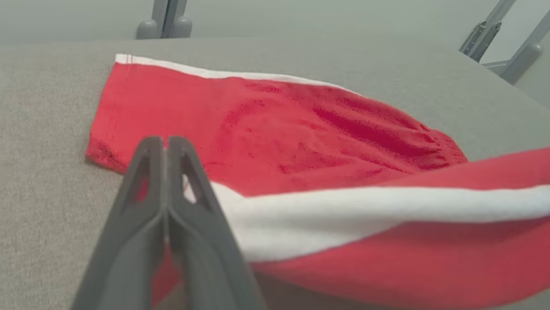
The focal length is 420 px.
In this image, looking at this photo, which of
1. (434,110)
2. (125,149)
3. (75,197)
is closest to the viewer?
(75,197)

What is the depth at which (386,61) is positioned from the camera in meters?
0.592

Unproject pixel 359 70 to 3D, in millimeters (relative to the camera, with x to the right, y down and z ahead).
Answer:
(101, -105, 541)

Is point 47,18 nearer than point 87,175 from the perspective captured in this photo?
No

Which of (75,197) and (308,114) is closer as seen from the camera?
(75,197)

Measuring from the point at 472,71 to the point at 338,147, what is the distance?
378mm

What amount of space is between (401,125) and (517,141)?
7.25 inches

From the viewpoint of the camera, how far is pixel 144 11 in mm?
716

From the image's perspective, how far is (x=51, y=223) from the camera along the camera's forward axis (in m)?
0.241

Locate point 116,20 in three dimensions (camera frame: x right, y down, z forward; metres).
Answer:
(-0.278, -0.240, 0.694)

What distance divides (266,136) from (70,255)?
0.186 metres

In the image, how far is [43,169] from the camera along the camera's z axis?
10.49 inches

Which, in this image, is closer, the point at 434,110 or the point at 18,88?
the point at 18,88

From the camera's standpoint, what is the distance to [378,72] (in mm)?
554

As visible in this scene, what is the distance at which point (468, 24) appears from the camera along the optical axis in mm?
1298

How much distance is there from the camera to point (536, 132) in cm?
56.3

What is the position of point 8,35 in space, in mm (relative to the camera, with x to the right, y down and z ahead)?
(-430, -194, 592)

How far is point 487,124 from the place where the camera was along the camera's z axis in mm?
536

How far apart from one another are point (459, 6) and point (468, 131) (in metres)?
0.848

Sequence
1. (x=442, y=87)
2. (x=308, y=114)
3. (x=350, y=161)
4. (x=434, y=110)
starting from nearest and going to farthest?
(x=350, y=161)
(x=308, y=114)
(x=434, y=110)
(x=442, y=87)

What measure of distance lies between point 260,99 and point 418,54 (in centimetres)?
35.1

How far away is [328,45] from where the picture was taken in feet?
1.908

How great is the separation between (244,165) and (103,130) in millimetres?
113
